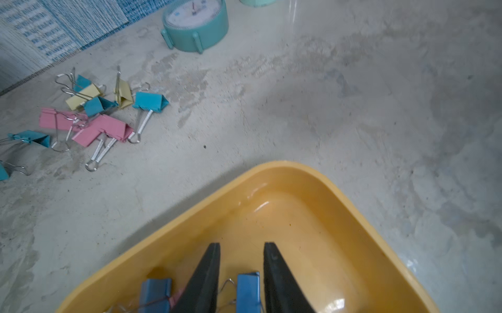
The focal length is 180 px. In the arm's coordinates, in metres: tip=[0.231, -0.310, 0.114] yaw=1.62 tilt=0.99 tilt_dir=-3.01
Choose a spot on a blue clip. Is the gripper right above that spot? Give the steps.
Blue clip: at (247, 291)
Going straight down, the gripper lands at: (254, 253)
Error right in the picture ≈ -0.004 m
Error up in the picture ≈ -0.025 m
Picture right, in the arm's axes = (cos(yaw), sin(yaw)) = (cos(1.62), sin(1.62)) = (-0.049, 0.999)
Picture up, in the arm's axes = (-sin(yaw), cos(yaw)) = (-0.999, -0.049)
Move = error right × picture right + error up × picture up = -0.004 × (-0.049, 0.999) + (-0.025) × (-0.999, -0.049) = (0.025, -0.003) m
New position = tip + move = (0.231, -0.310) + (0.025, -0.003) = (0.256, -0.313) m
Length of the move = √(0.025² + (-0.003)²) = 0.025 m
Lined up (within 0.02 m)? 0.025 ≥ 0.02, so no
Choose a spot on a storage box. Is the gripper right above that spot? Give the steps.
Storage box: at (285, 164)
Going straight down, the gripper lands at: (254, 253)
Error right in the picture ≈ 0.031 m
Error up in the picture ≈ 0.057 m
Picture right, in the arm's axes = (cos(yaw), sin(yaw)) = (cos(1.62), sin(1.62)) = (-0.049, 0.999)
Picture up, in the arm's axes = (-sin(yaw), cos(yaw)) = (-0.999, -0.049)
Move = error right × picture right + error up × picture up = 0.031 × (-0.049, 0.999) + 0.057 × (-0.999, -0.049) = (-0.058, 0.028) m
New position = tip + move = (0.231, -0.310) + (-0.058, 0.028) = (0.173, -0.282) m
Length of the move = √((-0.058)² + 0.028²) = 0.064 m
Lined up (within 0.02 m)? 0.064 ≥ 0.02, so no
